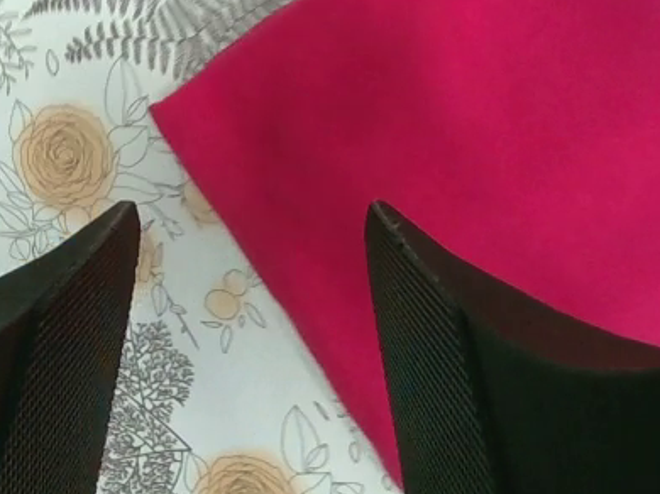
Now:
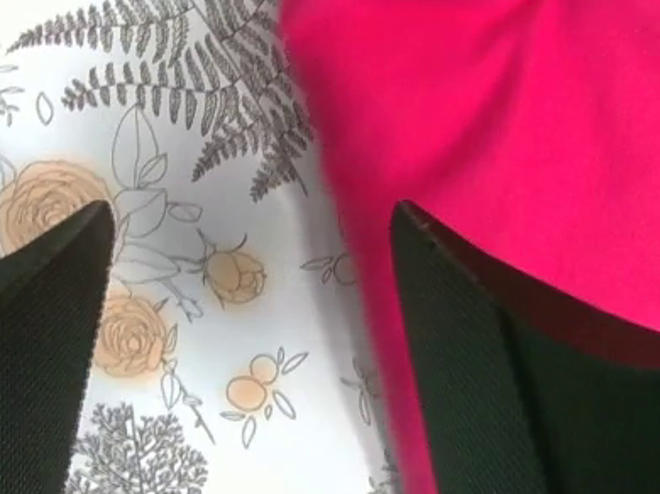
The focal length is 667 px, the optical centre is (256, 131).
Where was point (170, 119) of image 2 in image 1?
[148, 66]
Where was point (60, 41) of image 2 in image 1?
[61, 7]
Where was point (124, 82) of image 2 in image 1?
[111, 37]
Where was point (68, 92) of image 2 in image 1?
[69, 48]
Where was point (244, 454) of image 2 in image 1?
[223, 358]
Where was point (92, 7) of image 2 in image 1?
out of view
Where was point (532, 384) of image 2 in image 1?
on the gripper
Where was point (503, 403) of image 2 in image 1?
on the gripper
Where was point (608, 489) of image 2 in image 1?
on the gripper
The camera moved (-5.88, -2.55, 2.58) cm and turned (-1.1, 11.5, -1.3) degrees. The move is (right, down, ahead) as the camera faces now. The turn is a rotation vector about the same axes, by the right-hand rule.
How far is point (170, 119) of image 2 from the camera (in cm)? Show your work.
Same point in image 1: (148, 66)
Lens distortion: small
Without the rotation = (148, 66) rotated by (1.1, -11.5, 1.3) degrees = (5, 45)
Disparity in x = 5 - 170 = -165 px
Pixels from centre = 5 - 256 = -251 px
Depth = (focal length · move right - pixels from centre · move ahead) / disparity = (667 · (-5.88) - (-251) · 2.58) / (-165) = (-3921.96 - (-647.58)) / (-165) = -3274.38 / (-165) = 19.8 cm
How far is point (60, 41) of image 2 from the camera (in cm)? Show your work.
Same point in image 1: (61, 7)
Lens distortion: small
Without the rotation = (61, 7) rotated by (1.1, -11.5, 1.3) degrees = (-93, -24)
Disparity in x = -93 - 60 = -153 px
Pixels from centre = -93 - 256 = -349 px
Depth = (focal length · move right - pixels from centre · move ahead) / disparity = (667 · (-5.88) - (-349) · 2.58) / (-153) = (-3921.96 - (-900.42)) / (-153) = -3021.54 / (-153) = 19.7 cm
